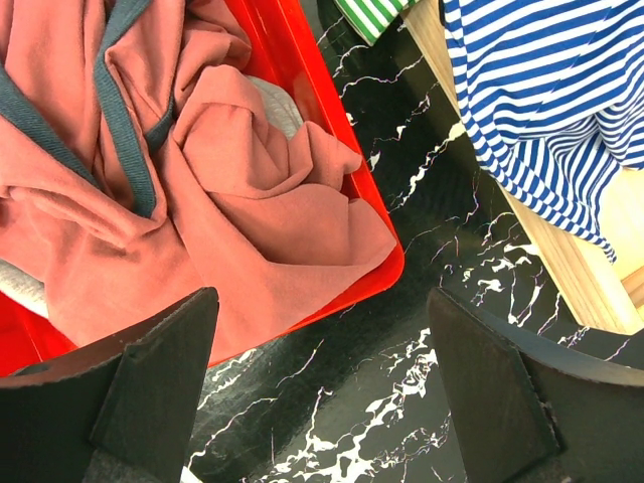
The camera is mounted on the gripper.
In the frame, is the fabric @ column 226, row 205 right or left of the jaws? Left
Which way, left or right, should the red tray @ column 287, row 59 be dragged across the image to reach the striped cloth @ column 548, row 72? Right
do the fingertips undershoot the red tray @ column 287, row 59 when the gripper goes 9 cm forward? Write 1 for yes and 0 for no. 1
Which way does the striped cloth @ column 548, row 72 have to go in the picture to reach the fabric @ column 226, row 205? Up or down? Down
